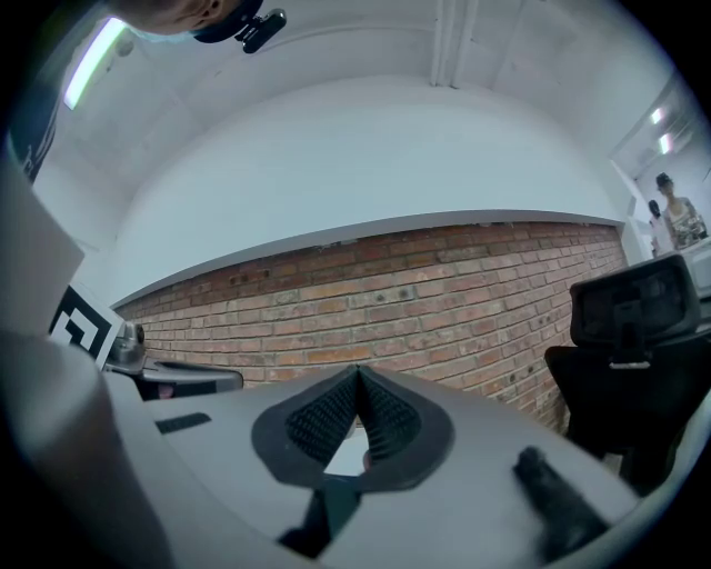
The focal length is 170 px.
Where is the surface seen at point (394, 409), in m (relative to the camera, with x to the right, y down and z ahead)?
(0.016, 0.056, 0.064)

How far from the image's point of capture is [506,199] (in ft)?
1.660

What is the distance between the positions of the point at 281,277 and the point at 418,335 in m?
0.572

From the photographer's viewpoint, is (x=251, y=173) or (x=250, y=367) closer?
(x=250, y=367)

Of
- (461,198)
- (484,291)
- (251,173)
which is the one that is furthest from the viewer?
(251,173)

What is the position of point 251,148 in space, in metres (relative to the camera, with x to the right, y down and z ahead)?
(-0.631, -0.805, 0.730)

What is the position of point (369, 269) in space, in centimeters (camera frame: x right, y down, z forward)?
(4.2, -5.5, 62.6)

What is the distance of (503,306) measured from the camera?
0.547m

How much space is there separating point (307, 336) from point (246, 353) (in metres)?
0.294

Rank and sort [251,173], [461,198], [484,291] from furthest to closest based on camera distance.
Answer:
[251,173], [484,291], [461,198]

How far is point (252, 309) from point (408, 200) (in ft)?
2.422

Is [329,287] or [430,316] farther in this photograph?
[329,287]

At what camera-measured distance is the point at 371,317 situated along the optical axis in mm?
585

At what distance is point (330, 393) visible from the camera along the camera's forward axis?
0.233 ft

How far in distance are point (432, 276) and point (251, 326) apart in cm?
75.0

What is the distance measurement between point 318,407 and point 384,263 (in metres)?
0.591

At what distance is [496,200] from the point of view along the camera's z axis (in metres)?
0.507

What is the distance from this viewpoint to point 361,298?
60.4cm

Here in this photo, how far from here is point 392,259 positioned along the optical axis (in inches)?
24.73

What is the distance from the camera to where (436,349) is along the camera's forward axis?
538 millimetres

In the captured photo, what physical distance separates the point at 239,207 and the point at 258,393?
0.827 metres

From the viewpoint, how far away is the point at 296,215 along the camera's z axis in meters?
0.559
